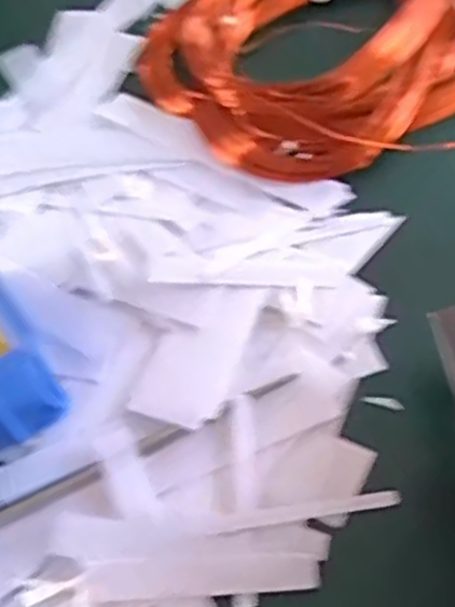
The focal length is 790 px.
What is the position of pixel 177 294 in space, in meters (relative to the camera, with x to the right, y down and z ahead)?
(-0.021, -0.003, 0.333)

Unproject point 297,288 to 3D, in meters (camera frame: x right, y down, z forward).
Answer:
(0.029, -0.006, 0.332)

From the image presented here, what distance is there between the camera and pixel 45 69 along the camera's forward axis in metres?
0.431

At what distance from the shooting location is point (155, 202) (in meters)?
0.365

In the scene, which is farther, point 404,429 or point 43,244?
point 43,244

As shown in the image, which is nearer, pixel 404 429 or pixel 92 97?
pixel 404 429

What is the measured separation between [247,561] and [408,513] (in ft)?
0.204

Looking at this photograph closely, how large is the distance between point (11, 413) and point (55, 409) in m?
0.017

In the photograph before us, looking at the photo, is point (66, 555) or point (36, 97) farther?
point (36, 97)

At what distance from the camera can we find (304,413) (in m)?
0.303

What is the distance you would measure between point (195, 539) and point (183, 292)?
10.4 centimetres

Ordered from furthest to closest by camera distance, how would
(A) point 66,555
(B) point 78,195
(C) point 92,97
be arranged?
(C) point 92,97
(B) point 78,195
(A) point 66,555

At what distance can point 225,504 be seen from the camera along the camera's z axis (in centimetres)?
28.5

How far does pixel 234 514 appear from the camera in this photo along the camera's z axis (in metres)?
0.283

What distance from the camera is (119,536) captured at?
11.08 inches

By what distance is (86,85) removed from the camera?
16.37 inches

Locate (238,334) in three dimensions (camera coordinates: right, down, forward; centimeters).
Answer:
(0.5, 1.3, 32.1)

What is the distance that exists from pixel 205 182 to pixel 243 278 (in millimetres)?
59

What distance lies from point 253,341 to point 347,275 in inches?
1.98

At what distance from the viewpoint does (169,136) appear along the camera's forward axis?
0.388 meters

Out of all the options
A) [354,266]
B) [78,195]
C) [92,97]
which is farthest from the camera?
[92,97]

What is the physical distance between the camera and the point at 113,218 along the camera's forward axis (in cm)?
36.1

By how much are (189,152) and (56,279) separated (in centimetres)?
8.9
